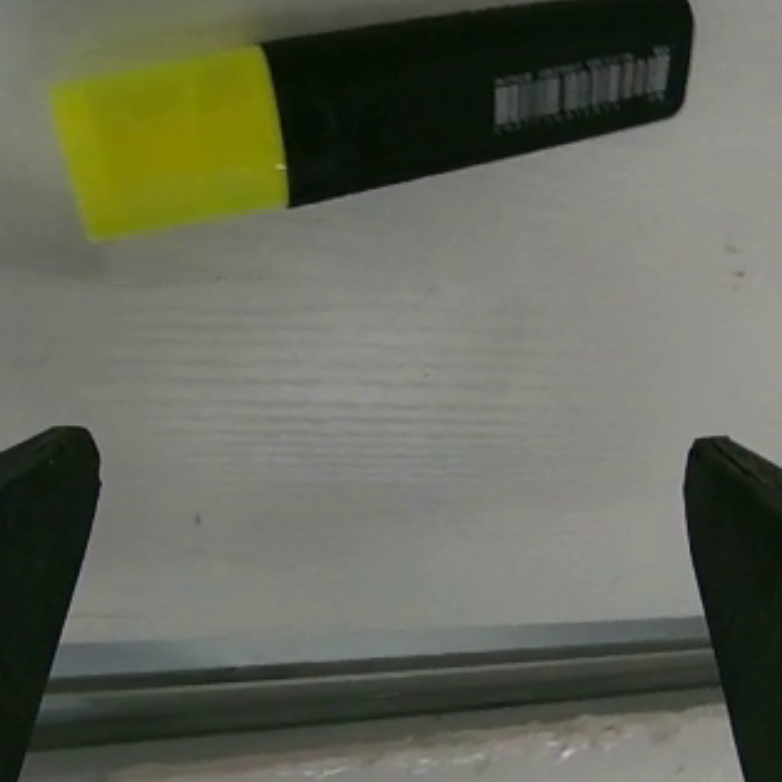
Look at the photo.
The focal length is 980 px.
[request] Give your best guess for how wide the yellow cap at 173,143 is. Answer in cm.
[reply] 3.1 centimeters.
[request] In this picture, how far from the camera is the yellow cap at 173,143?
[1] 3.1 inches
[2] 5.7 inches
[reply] [2] 5.7 inches
